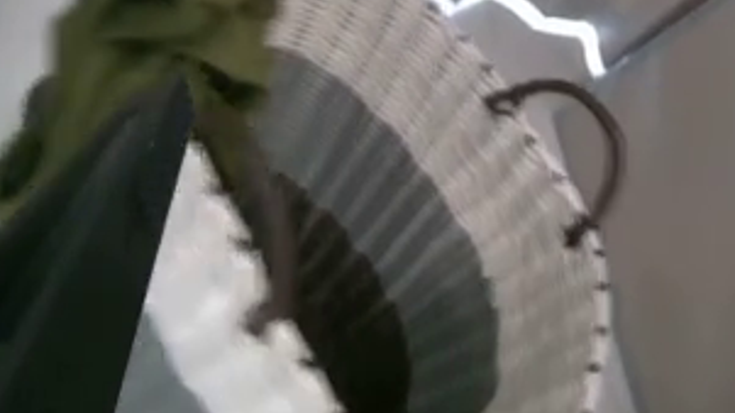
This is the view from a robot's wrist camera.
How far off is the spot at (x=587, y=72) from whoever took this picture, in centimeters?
159.2
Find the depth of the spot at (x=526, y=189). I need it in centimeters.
69.0
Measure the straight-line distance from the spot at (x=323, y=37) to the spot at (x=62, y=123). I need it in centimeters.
34.7
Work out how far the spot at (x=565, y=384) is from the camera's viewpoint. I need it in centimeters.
60.3
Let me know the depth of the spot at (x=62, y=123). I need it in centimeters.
47.8
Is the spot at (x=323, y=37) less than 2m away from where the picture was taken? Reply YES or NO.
YES.
